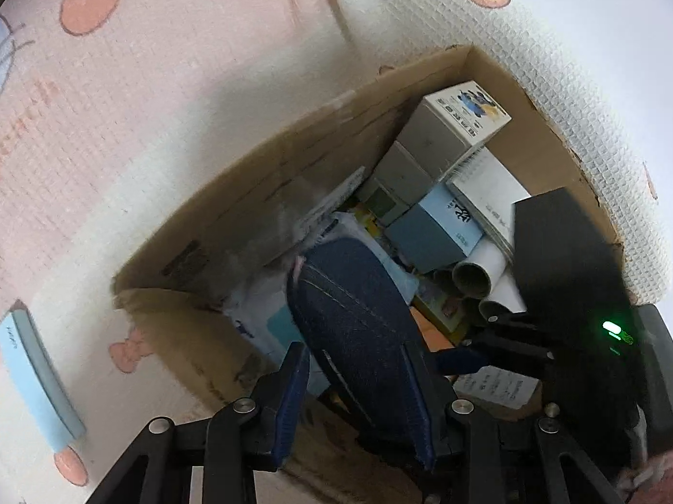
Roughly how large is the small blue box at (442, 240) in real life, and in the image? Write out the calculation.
Actual size ≈ 5.2 cm
Edges: (412, 206), (459, 260)
Apparent size = √((459 − 412)² + (260 − 206)²) = 72 px
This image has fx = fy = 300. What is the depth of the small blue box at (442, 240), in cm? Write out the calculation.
Distance = focal length × actual size / apparent size = 300 × 5.2 / 72 = 21.7 cm
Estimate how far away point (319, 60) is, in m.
0.243
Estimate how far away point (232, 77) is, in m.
0.216
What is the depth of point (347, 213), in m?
0.237
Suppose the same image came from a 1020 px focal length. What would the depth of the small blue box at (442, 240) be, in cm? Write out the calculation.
Distance = focal length × actual size / apparent size = 1020 × 5.2 / 72 = 73.7 cm
